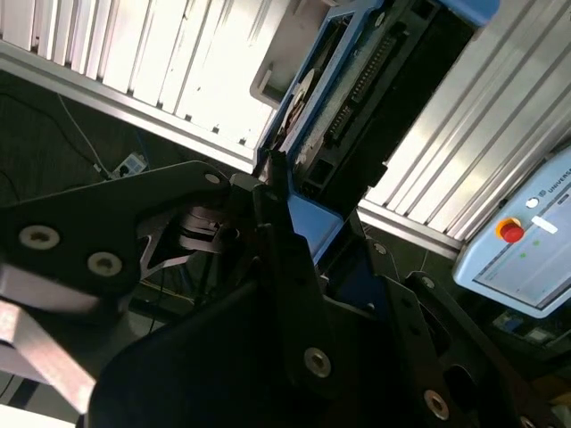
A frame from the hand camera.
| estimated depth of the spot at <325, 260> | 14 cm |
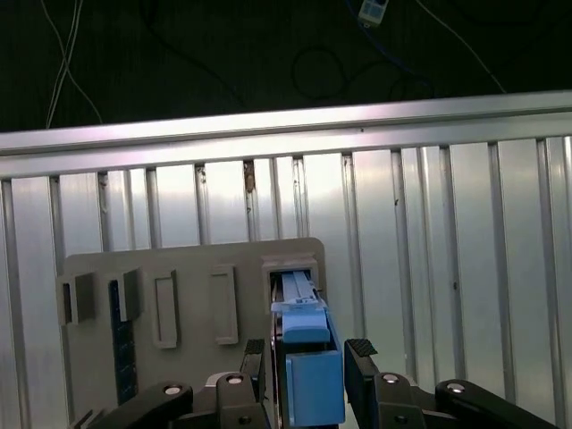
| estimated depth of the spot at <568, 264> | 29 cm |
